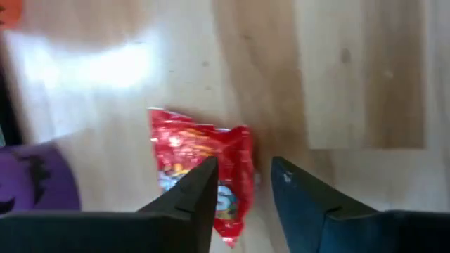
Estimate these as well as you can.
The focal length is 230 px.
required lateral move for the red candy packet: left
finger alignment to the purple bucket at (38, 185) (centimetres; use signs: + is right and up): (-19.0, -6.9)
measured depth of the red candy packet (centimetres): 13.3
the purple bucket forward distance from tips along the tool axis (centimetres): 8.6
